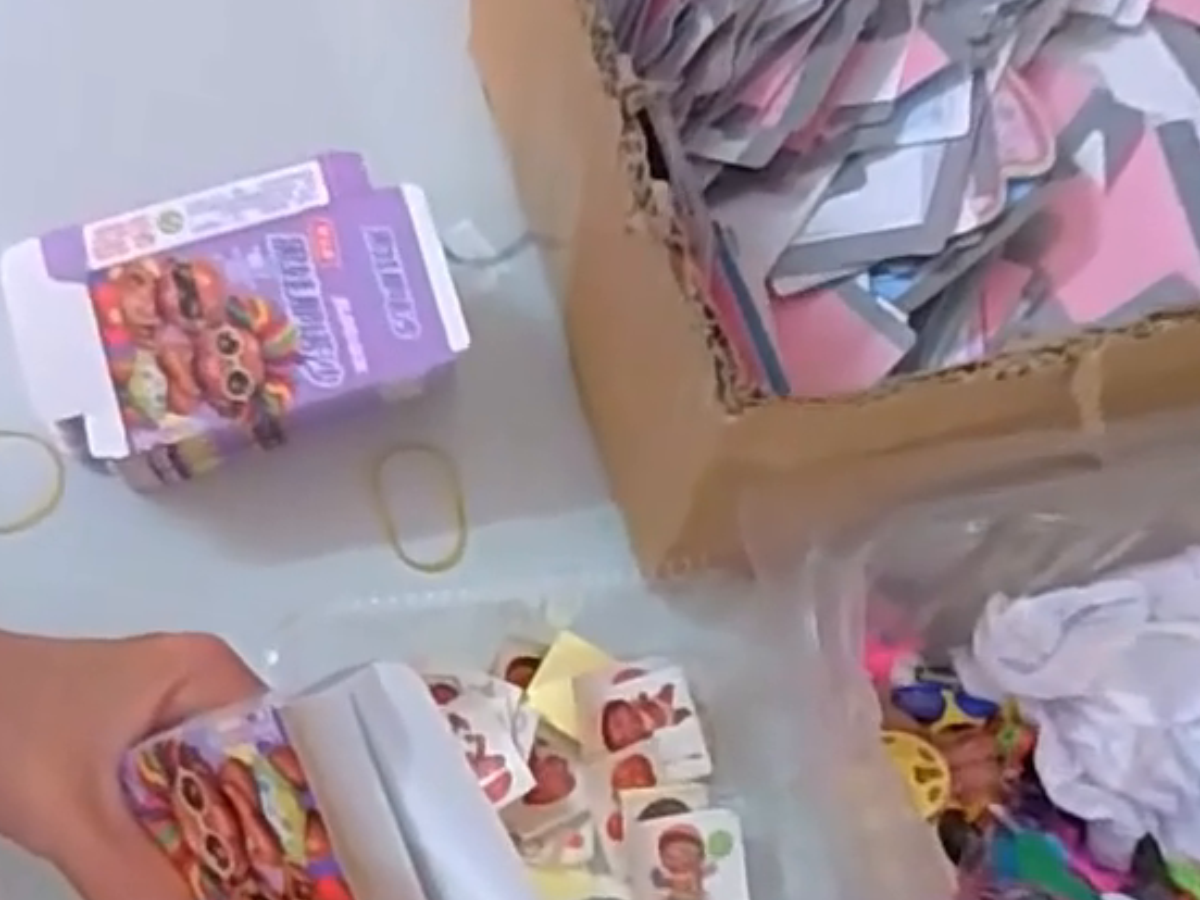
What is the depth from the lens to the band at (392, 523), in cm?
49.3
